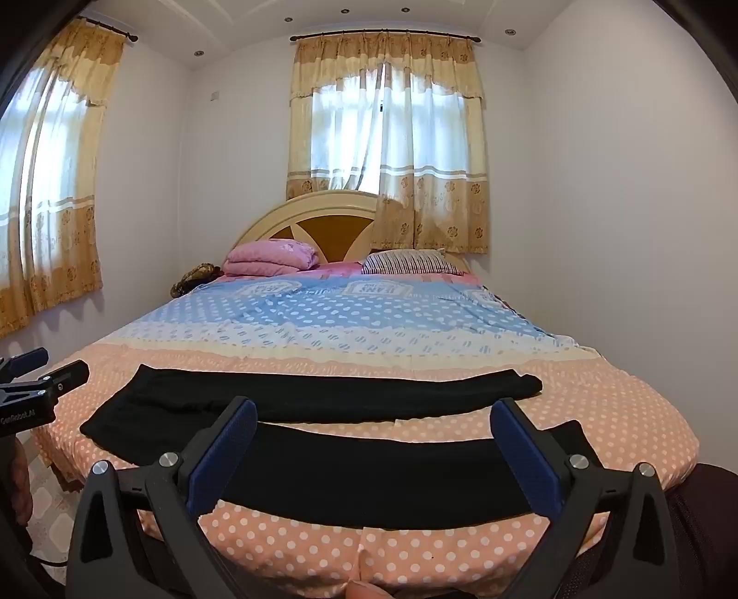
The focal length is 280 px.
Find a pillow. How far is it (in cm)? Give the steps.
Location: (395, 261)
Endpoints: (364, 261), (450, 262)
Apparent span = √((450 − 364)² + (262 − 261)²) = 86 px
Physical span ≈ 53.9 cm
Distance = focal length × physical span / apparent span = 280 × 53.9 / 86 = 175.5 cm
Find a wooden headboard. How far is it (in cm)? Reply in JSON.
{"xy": [334, 221], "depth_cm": 196.6}
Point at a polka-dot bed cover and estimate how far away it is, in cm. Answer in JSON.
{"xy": [203, 329], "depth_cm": 80.6}
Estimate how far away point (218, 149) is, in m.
1.825
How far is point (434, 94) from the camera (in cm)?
161.6
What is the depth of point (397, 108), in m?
1.661
